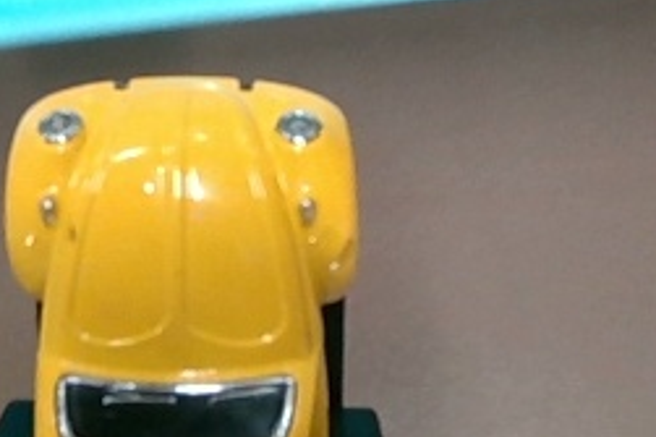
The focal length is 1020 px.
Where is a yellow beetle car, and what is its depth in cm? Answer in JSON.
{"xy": [179, 208], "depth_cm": 13.1}
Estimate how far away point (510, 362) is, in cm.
32.2
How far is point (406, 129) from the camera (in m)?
0.313
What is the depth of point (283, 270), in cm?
13.1
